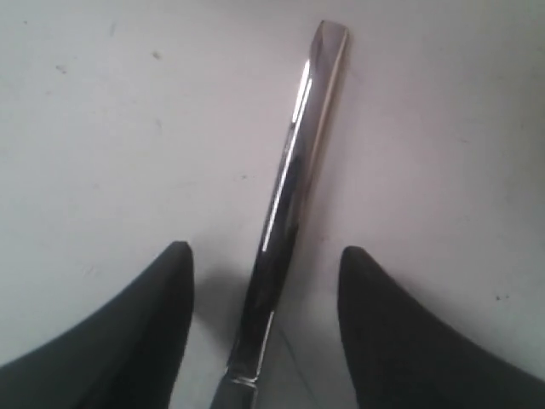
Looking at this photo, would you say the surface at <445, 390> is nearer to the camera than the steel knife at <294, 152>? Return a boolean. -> true
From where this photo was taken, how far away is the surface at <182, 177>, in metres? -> roughly 0.138 m
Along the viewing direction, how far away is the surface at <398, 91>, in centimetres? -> roughly 14.3 cm
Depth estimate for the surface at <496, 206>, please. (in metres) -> roughly 0.142 m
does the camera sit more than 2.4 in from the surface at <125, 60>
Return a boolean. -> true
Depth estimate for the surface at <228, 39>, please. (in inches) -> roughly 5.5 in
